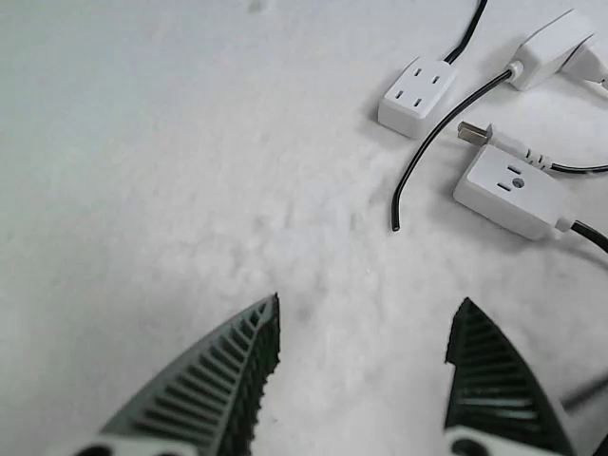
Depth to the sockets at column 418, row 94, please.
~24.6 cm
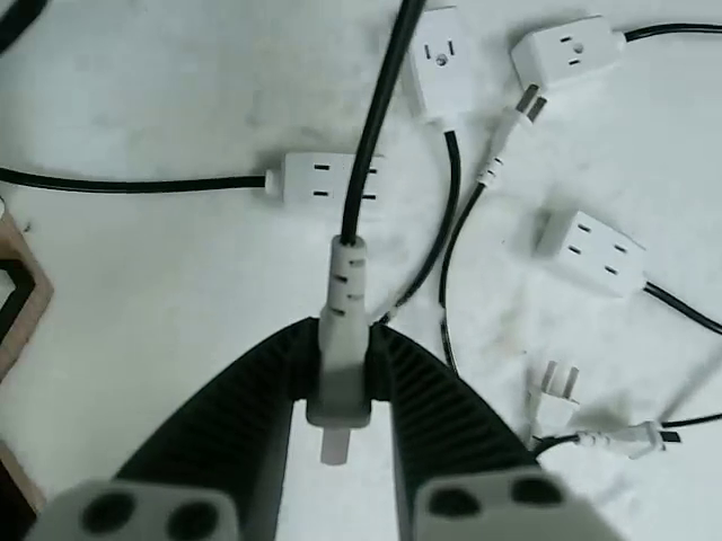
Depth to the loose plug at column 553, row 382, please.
~26.2 cm
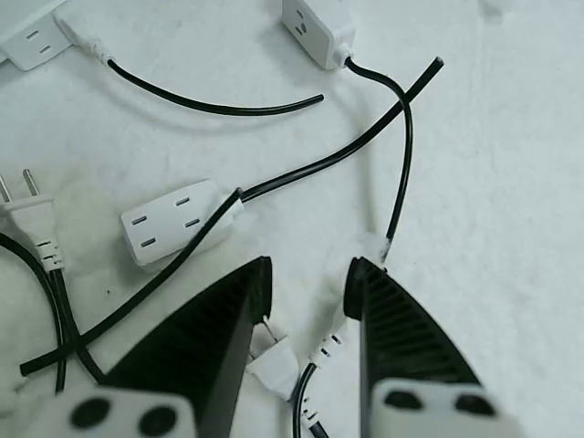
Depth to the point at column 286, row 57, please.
~24.6 cm
